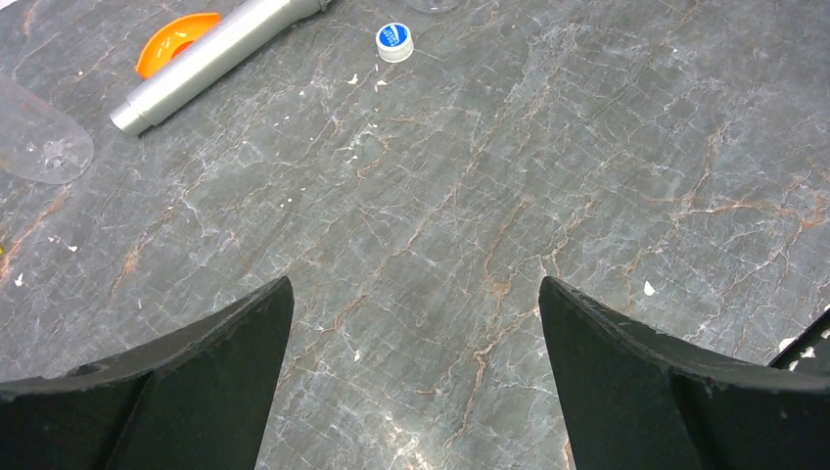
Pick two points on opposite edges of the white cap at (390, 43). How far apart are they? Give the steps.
True size ≈ 2.8 cm
Edge pixels: (378, 46), (411, 39)
Size in pixels = √((411 − 378)² + (46 − 39)²) = 34 px
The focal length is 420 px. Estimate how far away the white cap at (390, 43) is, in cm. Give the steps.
Depth = focal length × true size / size in pixels = 420 × 2.8 / 34 = 34.6 cm
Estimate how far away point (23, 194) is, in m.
0.36
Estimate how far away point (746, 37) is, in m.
0.33
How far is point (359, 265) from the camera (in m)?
0.30
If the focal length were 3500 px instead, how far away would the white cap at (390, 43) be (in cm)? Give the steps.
Depth = focal length × true size / size in pixels = 3500 × 2.8 / 34 = 288.2 cm
